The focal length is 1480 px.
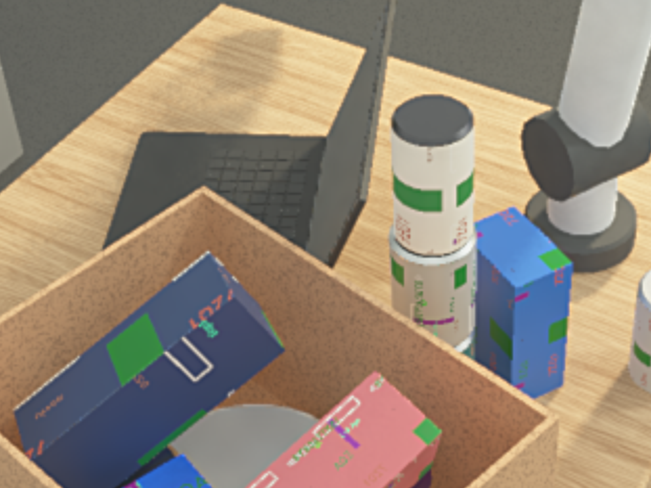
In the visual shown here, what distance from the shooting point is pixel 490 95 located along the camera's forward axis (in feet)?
5.739

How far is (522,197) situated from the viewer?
1.608 meters

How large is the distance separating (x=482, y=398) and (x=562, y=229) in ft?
1.363

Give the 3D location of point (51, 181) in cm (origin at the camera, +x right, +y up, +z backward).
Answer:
(-31.0, 7.1, -167.9)

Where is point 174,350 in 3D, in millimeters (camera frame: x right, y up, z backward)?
(-117, -83, -1148)

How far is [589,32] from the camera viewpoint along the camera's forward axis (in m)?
1.330

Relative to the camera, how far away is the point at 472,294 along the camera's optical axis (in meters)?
1.270

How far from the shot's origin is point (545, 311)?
4.319 ft

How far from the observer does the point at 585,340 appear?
144.4 cm

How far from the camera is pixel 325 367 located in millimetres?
1302

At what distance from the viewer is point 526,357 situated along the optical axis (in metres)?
1.344
